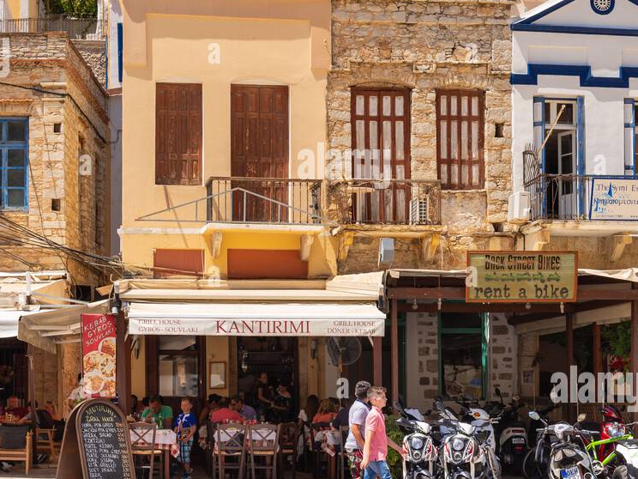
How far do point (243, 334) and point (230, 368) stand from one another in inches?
229

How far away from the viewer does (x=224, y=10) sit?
75.7ft

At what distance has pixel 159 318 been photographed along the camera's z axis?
18.7 metres

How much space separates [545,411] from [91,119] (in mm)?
11109

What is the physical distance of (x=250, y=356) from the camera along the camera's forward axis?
24.7 meters

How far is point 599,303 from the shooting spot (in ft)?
74.0

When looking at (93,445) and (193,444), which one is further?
(193,444)

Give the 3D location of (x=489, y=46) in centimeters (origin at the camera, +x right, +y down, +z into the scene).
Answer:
(299, -338, 2359)

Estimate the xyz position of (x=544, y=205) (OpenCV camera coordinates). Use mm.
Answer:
(3852, -577, 22941)

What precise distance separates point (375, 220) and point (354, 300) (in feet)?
11.1

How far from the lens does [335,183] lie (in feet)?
74.5

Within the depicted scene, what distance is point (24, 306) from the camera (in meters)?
21.4

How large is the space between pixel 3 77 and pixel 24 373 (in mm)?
5473

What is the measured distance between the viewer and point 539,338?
2572 centimetres

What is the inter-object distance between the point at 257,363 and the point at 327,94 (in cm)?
516

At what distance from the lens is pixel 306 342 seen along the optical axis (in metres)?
24.3

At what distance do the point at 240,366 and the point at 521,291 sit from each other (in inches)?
286

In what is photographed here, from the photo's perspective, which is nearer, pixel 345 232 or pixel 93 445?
pixel 93 445

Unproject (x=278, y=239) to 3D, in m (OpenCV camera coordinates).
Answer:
(-0.68, -0.01, 22.59)

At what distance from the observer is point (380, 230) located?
22426 mm
